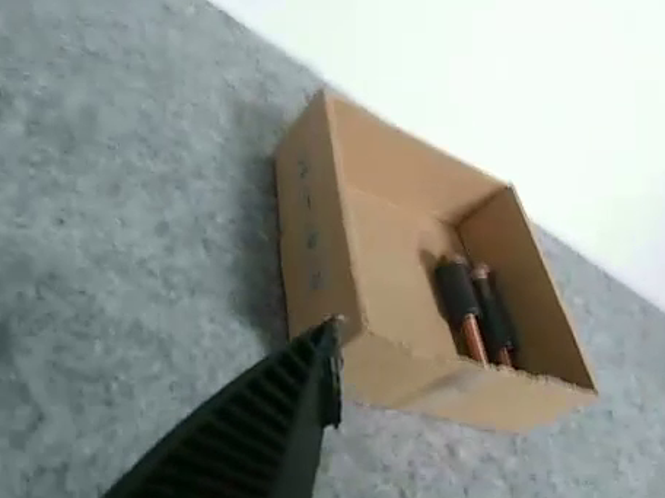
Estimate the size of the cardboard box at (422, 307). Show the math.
Actual size: about 18.2 cm
Edges: (334, 95), (471, 424)
Size in pixels = sqrt((471 - 334)^2 + (424 - 95)^2) = 356 px
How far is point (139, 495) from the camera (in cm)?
8.5
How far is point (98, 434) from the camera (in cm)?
21.3
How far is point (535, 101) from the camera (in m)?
0.47
